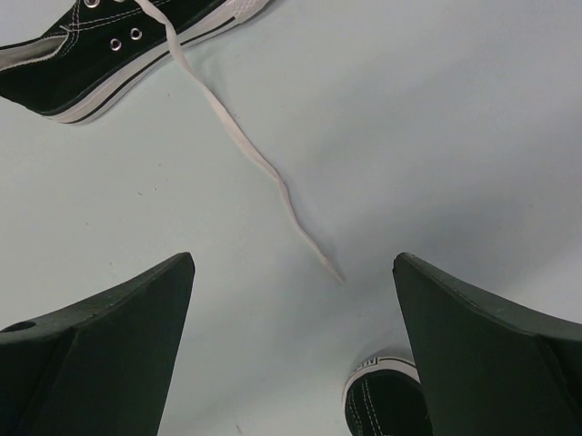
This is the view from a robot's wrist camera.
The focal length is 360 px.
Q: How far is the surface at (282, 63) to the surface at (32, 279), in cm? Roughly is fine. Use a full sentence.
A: Between the surface at (282, 63) and the surface at (32, 279), the distance is 27 cm.
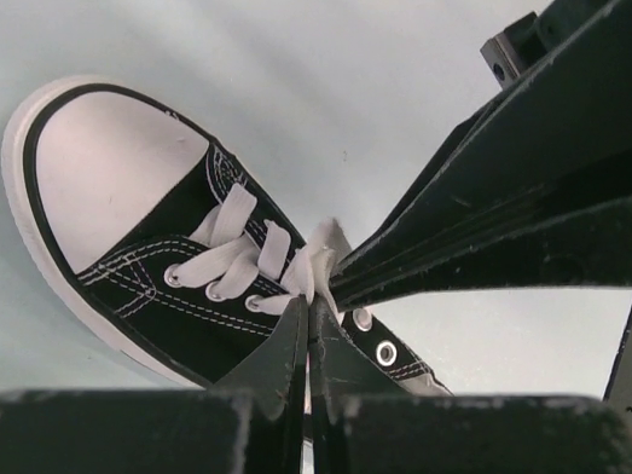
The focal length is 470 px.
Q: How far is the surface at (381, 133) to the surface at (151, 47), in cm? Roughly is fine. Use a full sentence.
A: Between the surface at (381, 133) and the surface at (151, 47), the distance is 13 cm.
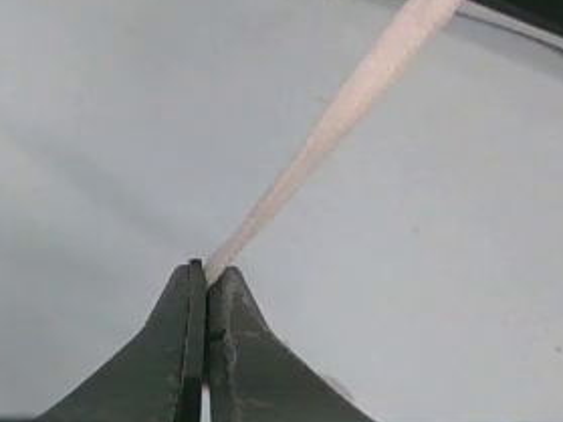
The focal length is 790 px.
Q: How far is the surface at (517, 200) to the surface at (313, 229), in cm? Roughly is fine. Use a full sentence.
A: Between the surface at (517, 200) and the surface at (313, 229), the distance is 6 cm.
